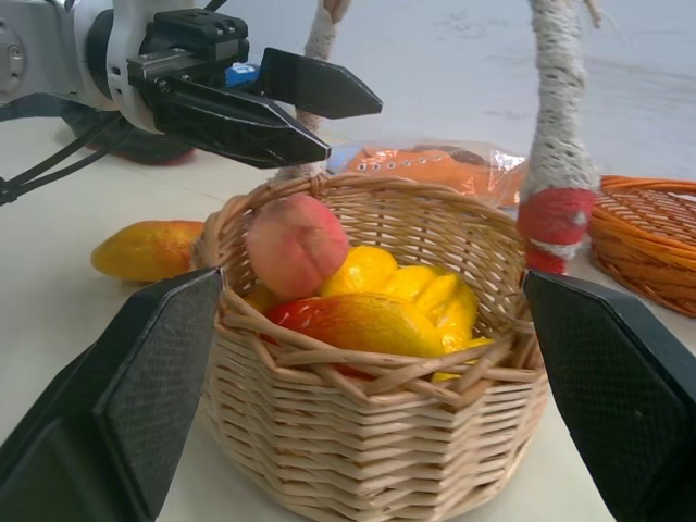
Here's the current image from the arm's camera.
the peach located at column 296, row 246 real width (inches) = 2.4
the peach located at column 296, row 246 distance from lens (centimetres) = 25.5
